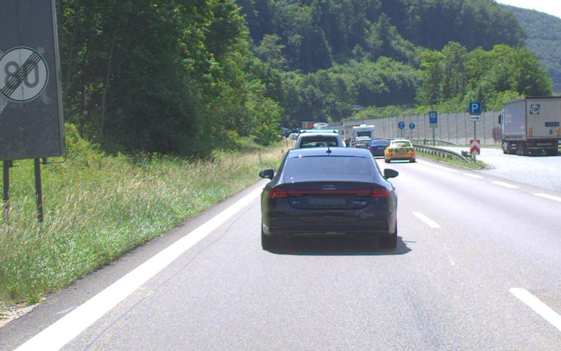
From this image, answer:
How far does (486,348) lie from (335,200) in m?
9.22

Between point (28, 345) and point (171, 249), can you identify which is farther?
point (171, 249)

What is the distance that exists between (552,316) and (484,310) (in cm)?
70

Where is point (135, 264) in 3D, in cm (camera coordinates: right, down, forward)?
(-174, 107, 1940)

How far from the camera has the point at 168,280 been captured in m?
17.3

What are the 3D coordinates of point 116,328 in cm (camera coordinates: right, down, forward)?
(-132, 122, 1290)

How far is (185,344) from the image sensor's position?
11.9 m

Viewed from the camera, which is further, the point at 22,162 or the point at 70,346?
the point at 22,162

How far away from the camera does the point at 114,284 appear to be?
16615mm

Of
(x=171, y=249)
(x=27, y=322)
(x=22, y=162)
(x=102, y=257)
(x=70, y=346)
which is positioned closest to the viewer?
(x=70, y=346)

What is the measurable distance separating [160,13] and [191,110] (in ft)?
13.5

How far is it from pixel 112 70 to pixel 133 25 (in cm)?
216

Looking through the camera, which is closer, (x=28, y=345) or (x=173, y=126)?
(x=28, y=345)

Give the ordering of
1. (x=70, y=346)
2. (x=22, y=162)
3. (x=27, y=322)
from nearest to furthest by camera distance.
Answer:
(x=70, y=346) < (x=27, y=322) < (x=22, y=162)

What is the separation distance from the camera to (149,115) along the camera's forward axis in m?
65.8

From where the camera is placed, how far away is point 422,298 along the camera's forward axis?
49.5ft

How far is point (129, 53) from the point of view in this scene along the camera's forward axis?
215 ft

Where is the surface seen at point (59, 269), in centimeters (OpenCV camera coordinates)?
(-222, 94, 1620)

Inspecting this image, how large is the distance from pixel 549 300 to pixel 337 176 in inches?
241

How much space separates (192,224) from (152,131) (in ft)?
121

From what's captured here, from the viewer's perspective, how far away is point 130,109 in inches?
2579

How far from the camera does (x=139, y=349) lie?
11.5 m

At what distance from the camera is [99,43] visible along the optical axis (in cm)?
6790
